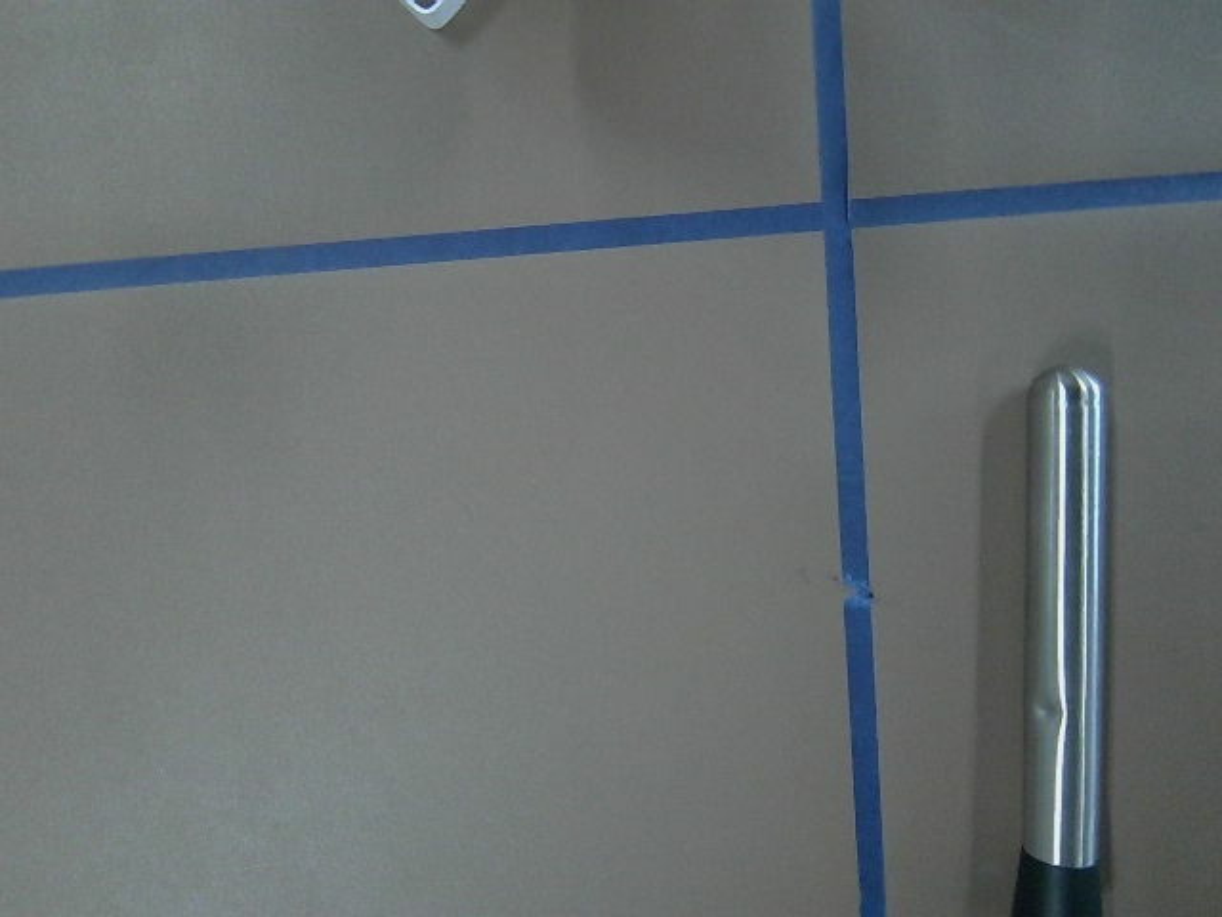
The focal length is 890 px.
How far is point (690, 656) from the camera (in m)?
0.33
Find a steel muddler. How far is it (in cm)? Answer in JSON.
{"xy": [1064, 631], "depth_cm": 30.9}
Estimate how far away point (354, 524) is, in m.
0.33
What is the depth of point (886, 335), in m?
0.31
